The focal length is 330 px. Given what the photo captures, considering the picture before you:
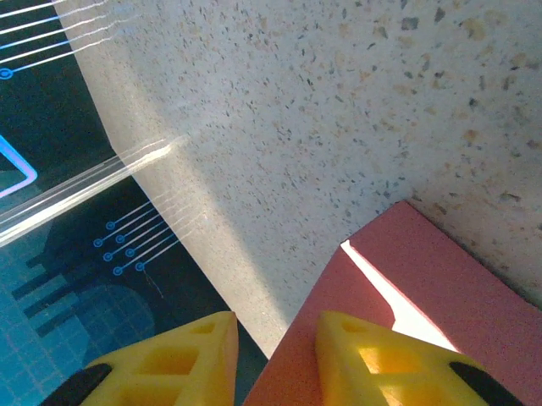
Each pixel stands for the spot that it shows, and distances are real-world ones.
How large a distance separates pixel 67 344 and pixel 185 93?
2.007 feet

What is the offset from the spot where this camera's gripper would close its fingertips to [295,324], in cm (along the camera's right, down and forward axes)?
(0.5, -0.1, 0.1)

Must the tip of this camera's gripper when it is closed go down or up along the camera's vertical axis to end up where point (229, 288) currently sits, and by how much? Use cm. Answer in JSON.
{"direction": "down", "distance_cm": 9.2}

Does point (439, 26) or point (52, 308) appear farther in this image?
point (52, 308)

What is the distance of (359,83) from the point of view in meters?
0.10

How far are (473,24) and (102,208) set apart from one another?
2.492ft

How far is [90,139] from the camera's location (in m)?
0.62

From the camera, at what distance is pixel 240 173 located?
0.730 feet

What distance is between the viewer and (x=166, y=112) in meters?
0.27

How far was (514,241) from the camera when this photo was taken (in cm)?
9.3

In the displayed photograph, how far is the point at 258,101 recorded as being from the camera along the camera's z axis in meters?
0.16

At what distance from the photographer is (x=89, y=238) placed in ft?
2.24

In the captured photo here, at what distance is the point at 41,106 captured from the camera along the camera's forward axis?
48.5cm

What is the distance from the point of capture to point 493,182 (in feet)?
0.29

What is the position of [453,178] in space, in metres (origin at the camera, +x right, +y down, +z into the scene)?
(0.053, -0.008, 0.097)

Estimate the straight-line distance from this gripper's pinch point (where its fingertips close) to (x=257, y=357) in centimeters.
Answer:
65.9

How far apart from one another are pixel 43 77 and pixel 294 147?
0.46 metres

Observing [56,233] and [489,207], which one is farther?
[56,233]

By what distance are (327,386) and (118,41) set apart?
0.956 ft

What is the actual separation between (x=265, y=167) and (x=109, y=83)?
0.29 metres

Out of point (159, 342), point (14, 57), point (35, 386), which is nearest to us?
point (159, 342)

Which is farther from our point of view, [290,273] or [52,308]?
[52,308]

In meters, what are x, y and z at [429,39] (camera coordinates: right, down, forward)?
(0.038, -0.041, 0.080)

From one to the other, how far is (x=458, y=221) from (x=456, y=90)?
0.138 ft

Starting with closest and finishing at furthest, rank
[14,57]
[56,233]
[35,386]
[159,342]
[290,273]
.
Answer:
[159,342] → [290,273] → [14,57] → [35,386] → [56,233]

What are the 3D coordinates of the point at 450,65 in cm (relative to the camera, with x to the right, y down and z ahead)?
(4.3, -3.4, 8.0)

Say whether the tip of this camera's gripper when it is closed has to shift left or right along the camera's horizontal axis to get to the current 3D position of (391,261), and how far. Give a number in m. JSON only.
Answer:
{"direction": "right", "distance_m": 0.036}
